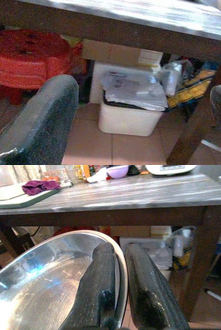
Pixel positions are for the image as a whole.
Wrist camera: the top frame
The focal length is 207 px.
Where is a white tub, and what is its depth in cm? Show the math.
Pixel: (130, 115)
Edges: (98, 115), (155, 126)
Apparent size = sqrt((155 - 98)^2 + (126 - 115)^2) = 58 px
Actual size ≈ 28.9 cm
Depth = focal length * actual size / apparent size = 207 * 28.9 / 58 = 103.1 cm
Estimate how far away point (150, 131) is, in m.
1.074
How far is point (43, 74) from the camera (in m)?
0.708
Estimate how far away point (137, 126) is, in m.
1.041
